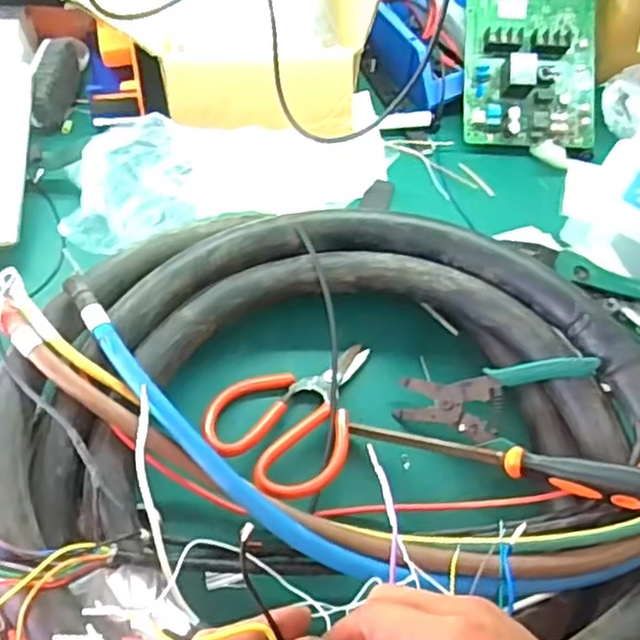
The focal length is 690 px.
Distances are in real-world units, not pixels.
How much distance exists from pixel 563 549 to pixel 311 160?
1.526 feet

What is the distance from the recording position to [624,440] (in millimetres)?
562

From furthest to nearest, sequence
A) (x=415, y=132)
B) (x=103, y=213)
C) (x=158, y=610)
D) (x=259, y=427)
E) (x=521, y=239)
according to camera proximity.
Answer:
1. (x=415, y=132)
2. (x=521, y=239)
3. (x=103, y=213)
4. (x=259, y=427)
5. (x=158, y=610)

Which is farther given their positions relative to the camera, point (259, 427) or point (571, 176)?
point (571, 176)

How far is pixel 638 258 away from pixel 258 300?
0.39m

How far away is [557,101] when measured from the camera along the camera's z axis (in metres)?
0.82

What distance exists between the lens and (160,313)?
1.977ft

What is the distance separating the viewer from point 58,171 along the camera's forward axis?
740 millimetres

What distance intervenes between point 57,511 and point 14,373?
4.56 inches

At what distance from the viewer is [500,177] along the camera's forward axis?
0.81 metres

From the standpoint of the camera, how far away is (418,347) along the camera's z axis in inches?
26.39

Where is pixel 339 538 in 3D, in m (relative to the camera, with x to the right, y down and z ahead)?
(0.014, 0.163, 0.510)

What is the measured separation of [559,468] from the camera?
0.52m

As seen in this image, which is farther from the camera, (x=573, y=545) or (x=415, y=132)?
(x=415, y=132)

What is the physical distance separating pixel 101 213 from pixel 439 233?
32.2 cm

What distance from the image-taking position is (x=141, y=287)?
1.981 ft

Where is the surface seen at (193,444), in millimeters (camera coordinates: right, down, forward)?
(-97, 95, 523)

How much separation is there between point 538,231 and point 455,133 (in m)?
0.17

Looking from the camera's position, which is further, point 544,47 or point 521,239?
point 544,47

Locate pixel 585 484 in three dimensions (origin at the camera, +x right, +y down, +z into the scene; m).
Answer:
(0.198, 0.123, 0.517)

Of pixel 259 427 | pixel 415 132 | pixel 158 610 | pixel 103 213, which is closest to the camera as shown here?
pixel 158 610

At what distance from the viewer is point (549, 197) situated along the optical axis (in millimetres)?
790

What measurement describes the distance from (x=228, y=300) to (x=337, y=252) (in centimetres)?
11.3
